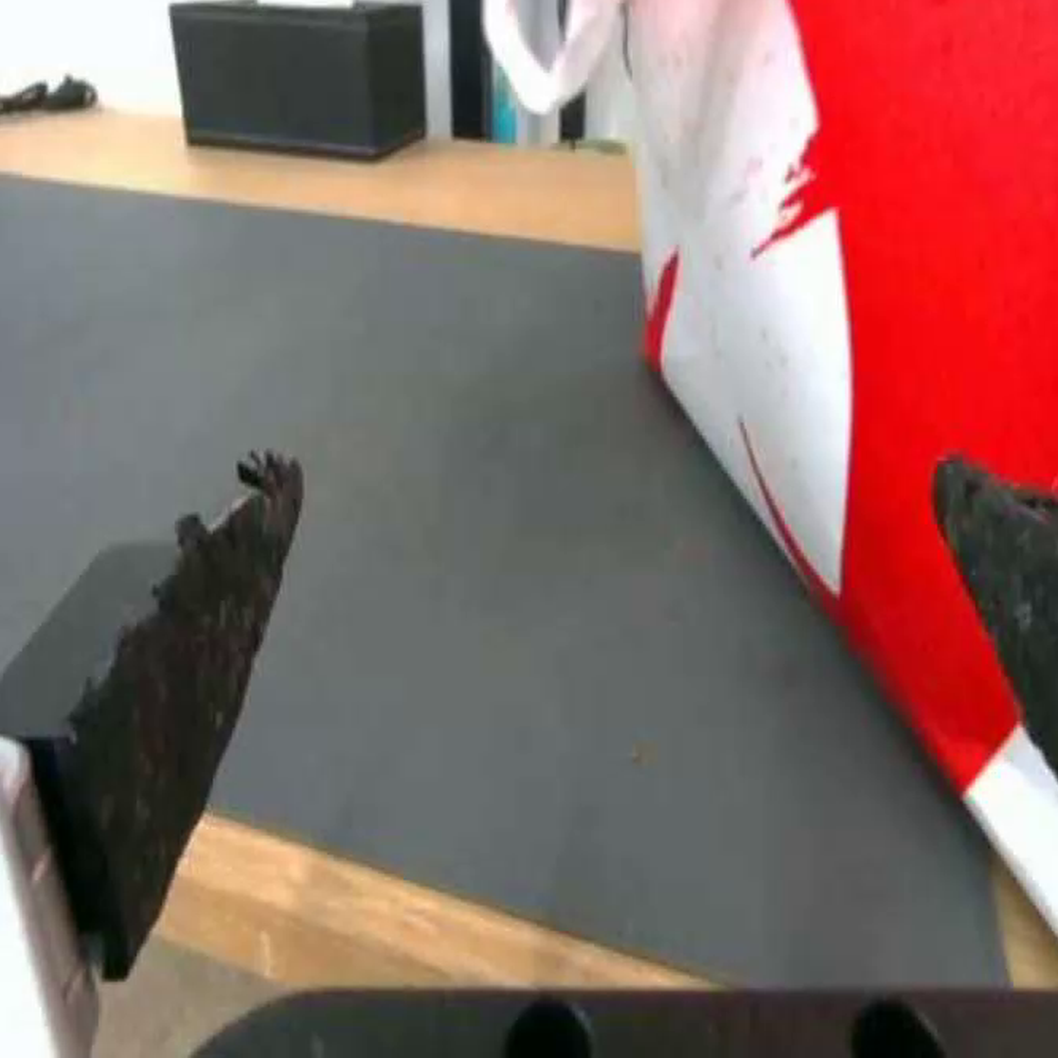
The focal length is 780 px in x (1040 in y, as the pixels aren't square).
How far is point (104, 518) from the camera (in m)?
0.29
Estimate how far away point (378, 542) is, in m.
0.29
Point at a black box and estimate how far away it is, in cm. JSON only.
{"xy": [288, 78], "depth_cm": 70.4}
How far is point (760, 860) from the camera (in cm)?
19.7
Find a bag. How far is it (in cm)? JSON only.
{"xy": [977, 170], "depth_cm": 15.4}
